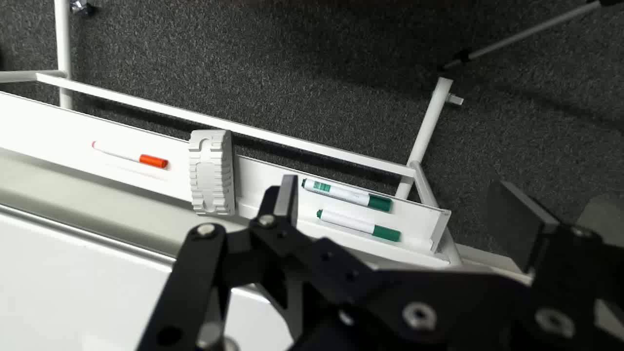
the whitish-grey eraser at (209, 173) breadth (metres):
0.066
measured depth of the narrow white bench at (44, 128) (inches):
24.0
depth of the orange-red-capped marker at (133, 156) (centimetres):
57.8
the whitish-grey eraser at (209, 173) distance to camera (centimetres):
49.5
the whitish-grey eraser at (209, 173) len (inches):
5.0
